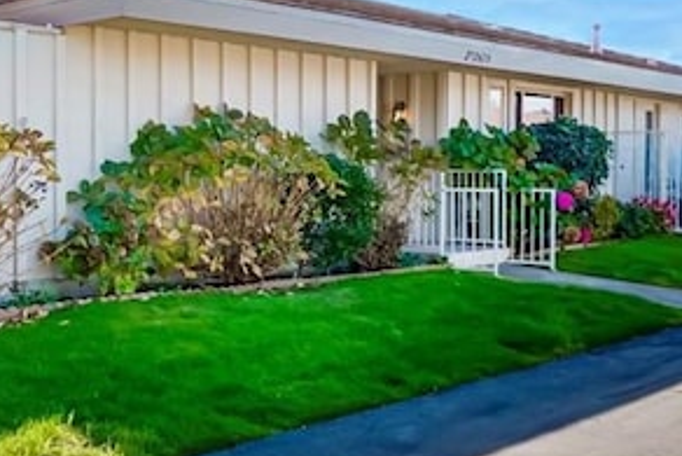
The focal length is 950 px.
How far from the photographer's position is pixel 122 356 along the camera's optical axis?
6328 mm

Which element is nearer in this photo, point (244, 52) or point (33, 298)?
point (33, 298)

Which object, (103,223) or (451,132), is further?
(451,132)

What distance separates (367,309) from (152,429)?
3540 mm

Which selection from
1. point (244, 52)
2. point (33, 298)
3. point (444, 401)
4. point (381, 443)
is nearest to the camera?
point (381, 443)

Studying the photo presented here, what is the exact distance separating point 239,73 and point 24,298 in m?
3.61

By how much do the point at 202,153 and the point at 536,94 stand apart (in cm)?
854

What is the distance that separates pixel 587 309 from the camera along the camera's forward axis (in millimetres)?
9620

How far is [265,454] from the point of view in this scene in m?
5.03

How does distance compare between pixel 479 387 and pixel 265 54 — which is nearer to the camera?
pixel 479 387

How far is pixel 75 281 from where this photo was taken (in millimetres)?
8801

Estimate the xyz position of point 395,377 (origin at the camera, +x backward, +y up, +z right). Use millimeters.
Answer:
(-6761, -1014, 362)

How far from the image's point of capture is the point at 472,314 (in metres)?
8.85

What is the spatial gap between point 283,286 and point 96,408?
4.24 meters

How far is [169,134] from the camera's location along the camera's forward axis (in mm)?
9315

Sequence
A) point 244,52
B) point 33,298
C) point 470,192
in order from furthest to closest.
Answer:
point 470,192
point 244,52
point 33,298

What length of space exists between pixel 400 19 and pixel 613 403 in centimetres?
822

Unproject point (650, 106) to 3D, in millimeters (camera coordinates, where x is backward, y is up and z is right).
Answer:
(-19051, 2392, 5951)

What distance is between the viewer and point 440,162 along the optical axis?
458 inches

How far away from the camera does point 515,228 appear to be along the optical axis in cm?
1324

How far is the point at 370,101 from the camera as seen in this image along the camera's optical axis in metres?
12.1

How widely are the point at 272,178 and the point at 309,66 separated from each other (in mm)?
2187

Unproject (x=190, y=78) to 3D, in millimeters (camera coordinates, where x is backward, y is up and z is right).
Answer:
(-9899, 1583, -1596)
